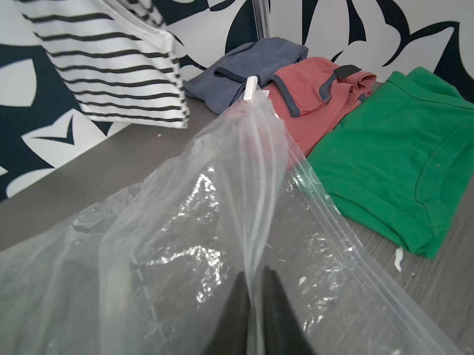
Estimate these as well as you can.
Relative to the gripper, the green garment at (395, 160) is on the right.
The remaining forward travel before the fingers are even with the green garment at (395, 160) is 21 centimetres.
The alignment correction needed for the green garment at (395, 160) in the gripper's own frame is 21 centimetres right and 3 centimetres down.
